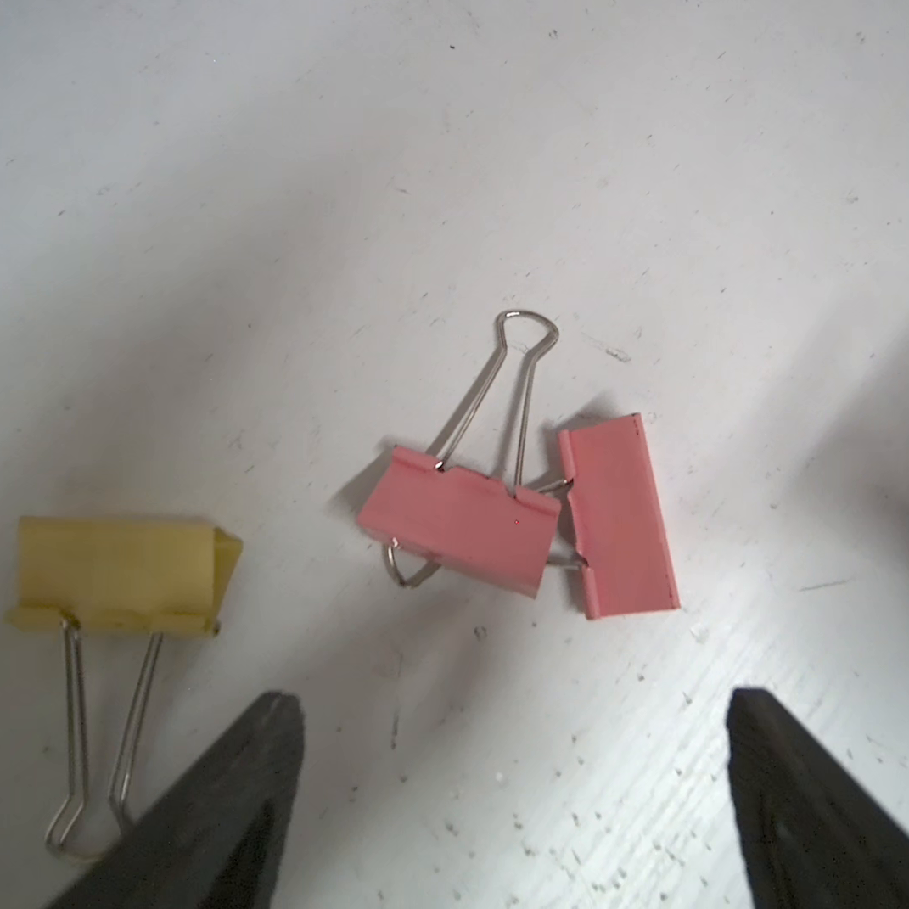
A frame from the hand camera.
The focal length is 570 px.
(1) Suppose something hits the pink binder clip at <438, 511> on the side opposite the yellow clip at <110, 575>. Does the pink binder clip at <438, 511> move right or left in the image? Answer in JSON.
Solution: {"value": "left"}
(2) If the left half of the photo were blacked out, could you still see the yellow clip at <110, 575>? Answer in JSON.
Solution: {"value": "no"}
